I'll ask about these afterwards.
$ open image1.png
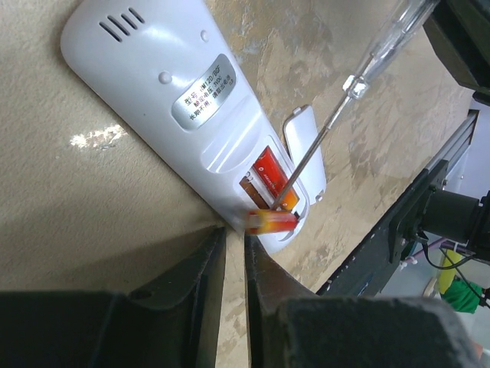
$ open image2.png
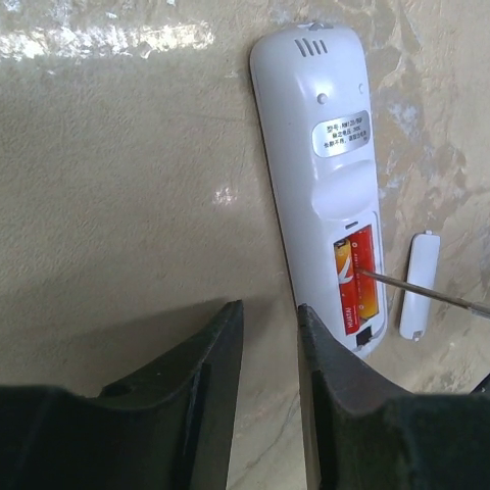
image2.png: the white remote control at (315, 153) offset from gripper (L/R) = 1.7 cm to the right
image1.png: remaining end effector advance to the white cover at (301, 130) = 5.8 cm
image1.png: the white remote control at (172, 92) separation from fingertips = 8.0 cm
